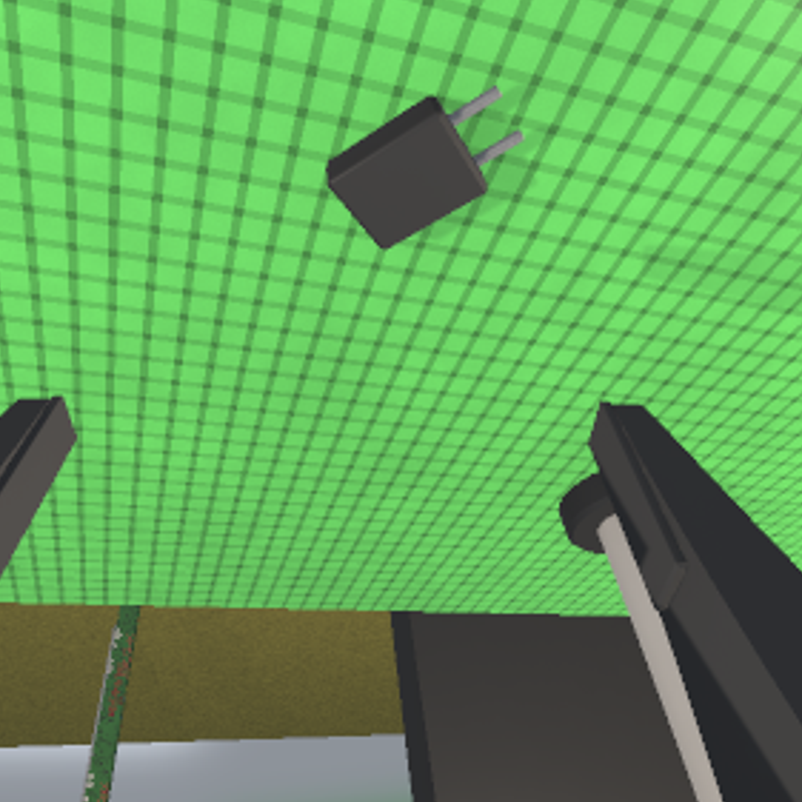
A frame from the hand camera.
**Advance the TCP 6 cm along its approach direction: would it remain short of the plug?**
Yes

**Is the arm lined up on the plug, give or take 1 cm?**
No

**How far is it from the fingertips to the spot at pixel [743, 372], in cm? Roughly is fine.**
29 cm

